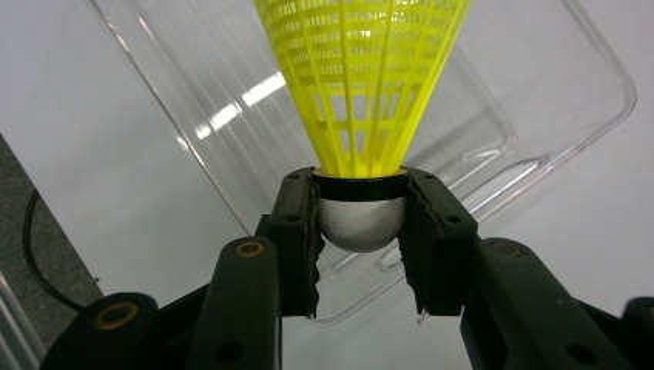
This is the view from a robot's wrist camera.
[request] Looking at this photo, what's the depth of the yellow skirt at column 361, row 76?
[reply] 8.0 cm.
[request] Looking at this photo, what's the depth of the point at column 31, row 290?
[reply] 82.6 cm.
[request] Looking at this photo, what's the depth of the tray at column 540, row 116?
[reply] 20.3 cm.
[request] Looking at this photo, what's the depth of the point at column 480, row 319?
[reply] 6.9 cm.
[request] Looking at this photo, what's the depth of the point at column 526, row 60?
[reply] 20.4 cm.
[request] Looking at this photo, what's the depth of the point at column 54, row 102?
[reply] 18.9 cm.
